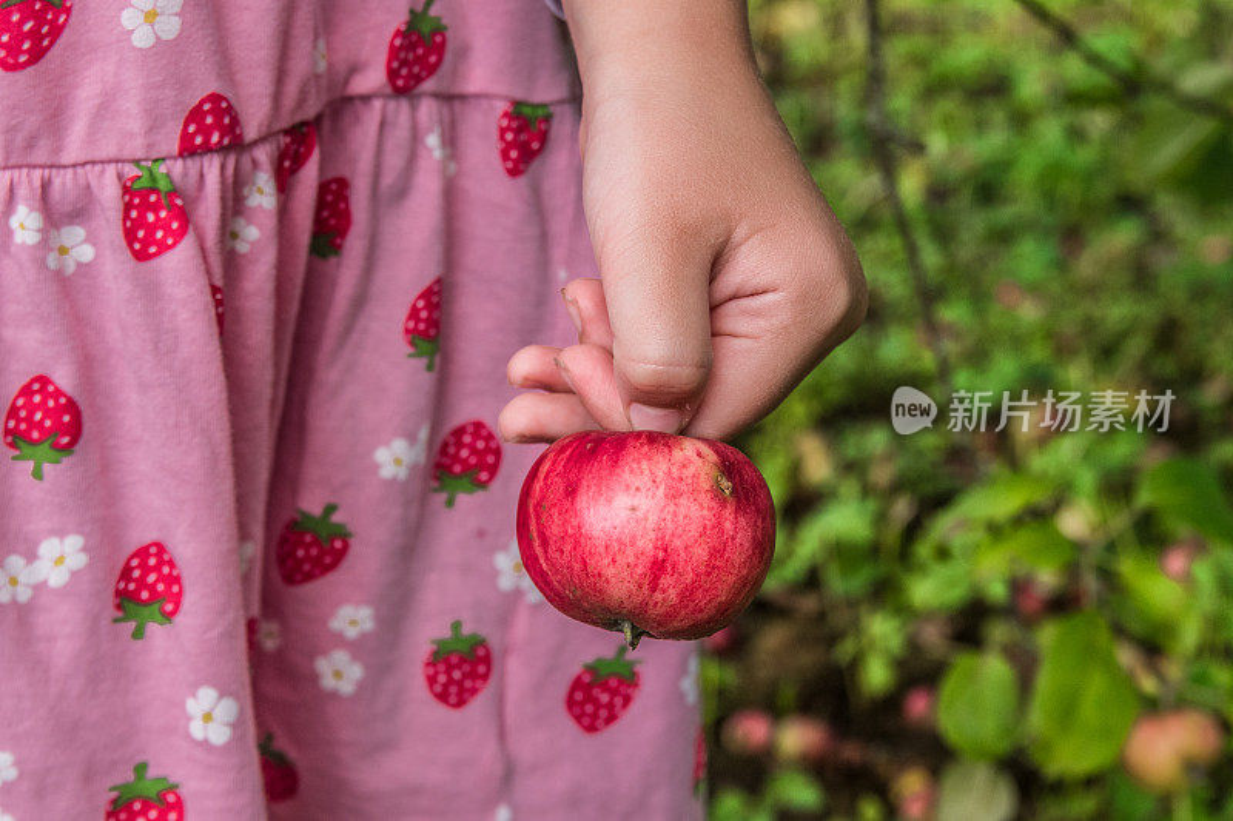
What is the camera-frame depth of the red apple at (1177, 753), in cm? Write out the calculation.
Edge pixels: (1123, 749), (1222, 749)
Actual span parallel to the image plane ≈ 3.5 cm
Span in the image = 1222 − 1123 = 99 px
Focal length ≈ 3150 px
Distance from the camera = focal length × actual span / span in the image = 3150 × 3.5 / 99 = 111.4 cm
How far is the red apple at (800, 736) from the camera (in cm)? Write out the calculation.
Edge pixels: (774, 740), (833, 740)
Actual span parallel to the image plane ≈ 2.8 cm
Span in the image = 833 − 774 = 59 px
Distance from the camera = focal length × actual span / span in the image = 3150 × 2.8 / 59 = 149.5 cm
